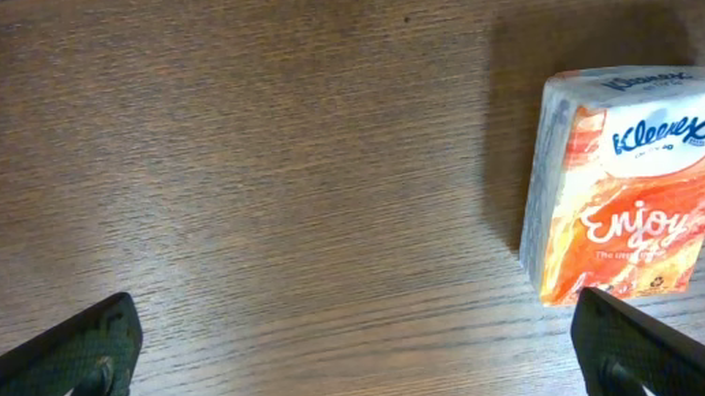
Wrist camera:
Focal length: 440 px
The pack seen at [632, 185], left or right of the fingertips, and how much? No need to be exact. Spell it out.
right by eight centimetres
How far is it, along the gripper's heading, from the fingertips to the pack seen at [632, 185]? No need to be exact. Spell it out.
four centimetres
